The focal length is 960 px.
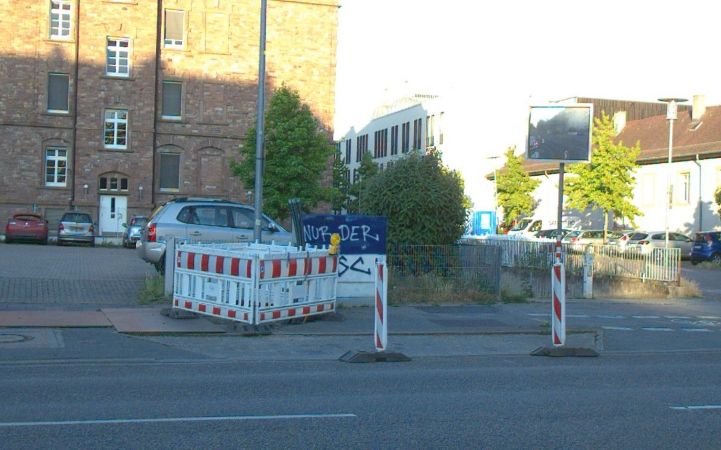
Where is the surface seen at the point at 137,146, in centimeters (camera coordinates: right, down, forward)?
(-1218, -407, 5210)

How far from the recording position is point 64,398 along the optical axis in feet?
27.0

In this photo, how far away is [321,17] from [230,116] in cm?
773

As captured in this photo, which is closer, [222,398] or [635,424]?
[635,424]

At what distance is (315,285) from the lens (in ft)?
49.7

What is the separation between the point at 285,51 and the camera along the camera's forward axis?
55.0 metres

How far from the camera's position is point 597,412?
26.0ft

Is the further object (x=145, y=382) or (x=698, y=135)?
(x=698, y=135)

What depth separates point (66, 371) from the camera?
9879 millimetres

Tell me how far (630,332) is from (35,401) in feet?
31.7

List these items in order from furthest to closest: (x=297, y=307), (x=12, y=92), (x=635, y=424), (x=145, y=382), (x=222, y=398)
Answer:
(x=12, y=92) → (x=297, y=307) → (x=145, y=382) → (x=222, y=398) → (x=635, y=424)

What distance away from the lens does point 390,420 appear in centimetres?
738

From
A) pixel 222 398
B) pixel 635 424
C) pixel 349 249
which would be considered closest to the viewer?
pixel 635 424

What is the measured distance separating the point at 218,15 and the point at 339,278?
4071cm

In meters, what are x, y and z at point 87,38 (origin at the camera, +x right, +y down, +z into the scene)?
(-14.69, -9.56, 51.30)

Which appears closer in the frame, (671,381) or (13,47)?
(671,381)

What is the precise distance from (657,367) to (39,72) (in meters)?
46.1

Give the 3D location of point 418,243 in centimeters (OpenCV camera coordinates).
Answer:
(123, 36, 2048)

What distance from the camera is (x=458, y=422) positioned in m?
7.26

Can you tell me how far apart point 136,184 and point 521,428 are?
47.0 m

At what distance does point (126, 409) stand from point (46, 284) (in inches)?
449

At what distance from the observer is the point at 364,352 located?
38.8 ft

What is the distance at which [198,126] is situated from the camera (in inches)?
2111
